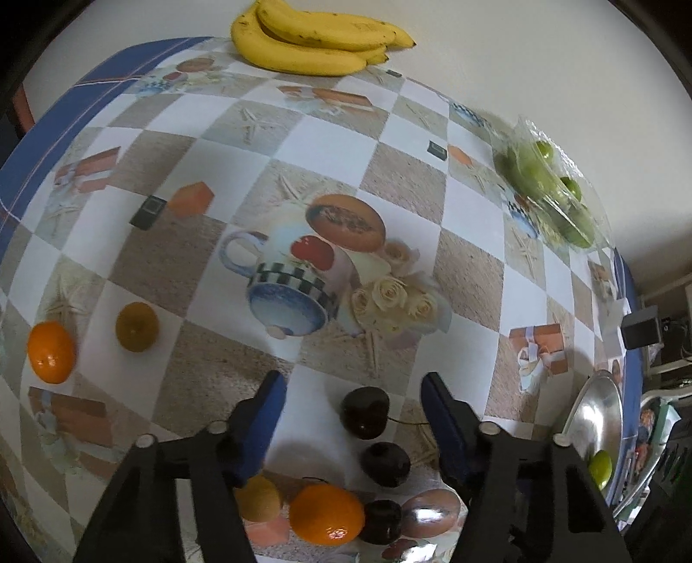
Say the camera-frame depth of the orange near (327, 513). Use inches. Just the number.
3.6

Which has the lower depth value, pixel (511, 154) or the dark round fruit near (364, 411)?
dark round fruit near (364, 411)

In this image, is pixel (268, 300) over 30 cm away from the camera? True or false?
False

